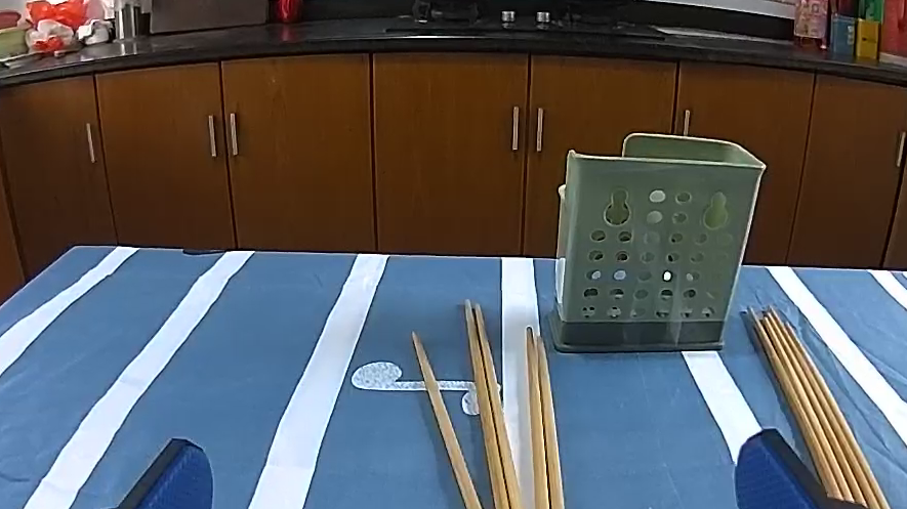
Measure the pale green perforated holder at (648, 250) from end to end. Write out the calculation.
Actual size: about 15.5 cm
Edges: (652, 351), (664, 134)
Size in pixels = sqrt((664 - 652)^2 + (351 - 134)^2) = 217 px
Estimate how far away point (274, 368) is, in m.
0.41
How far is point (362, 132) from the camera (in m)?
1.49
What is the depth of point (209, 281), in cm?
51.6
